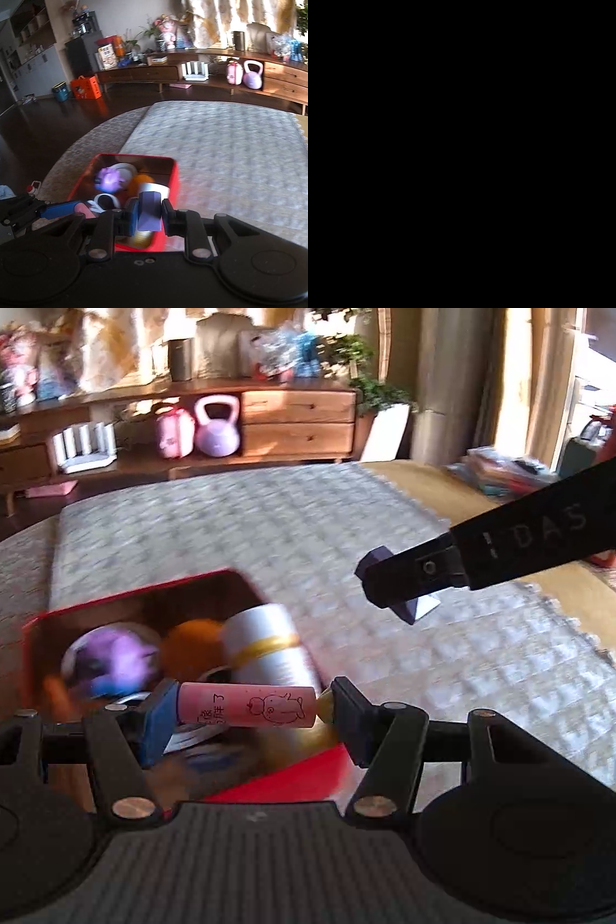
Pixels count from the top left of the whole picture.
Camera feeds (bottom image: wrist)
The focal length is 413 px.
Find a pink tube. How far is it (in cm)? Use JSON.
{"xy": [246, 707], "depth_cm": 14.2}
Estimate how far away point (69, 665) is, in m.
0.238
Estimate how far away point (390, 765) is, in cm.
7.4
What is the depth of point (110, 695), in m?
0.235
